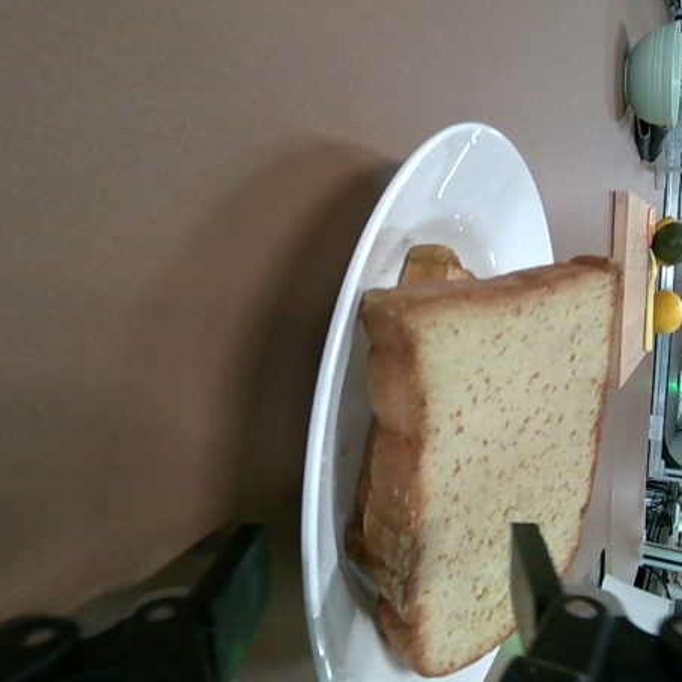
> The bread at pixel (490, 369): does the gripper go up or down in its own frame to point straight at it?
Up
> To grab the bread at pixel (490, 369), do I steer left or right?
Right
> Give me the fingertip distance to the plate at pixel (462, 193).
13.1 centimeters
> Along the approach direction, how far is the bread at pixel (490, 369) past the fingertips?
1.9 centimeters
